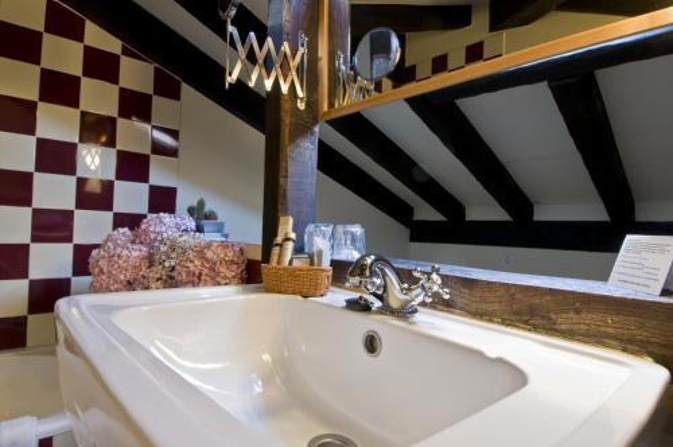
* **measured depth of the wicker basket (mm):** 981
* **larger camera distance the pink hydrangea flower or the chrome faucet:** pink hydrangea flower
* **estimated 3D distance, the surface at x=444, y=159 to the chrome faucet at x=395, y=286 (mm):** 391
* **range the pink hydrangea flower at x=164, y=257 to the wicker basket at x=296, y=279 (mm):** 452
* **the surface at x=533, y=104 → the surface at x=81, y=102 length (mm):** 1443
* **depth gap the surface at x=533, y=104 vs the surface at x=646, y=350 (mm):** 243
* **camera depth of the surface at x=81, y=102 (mm):** 1569
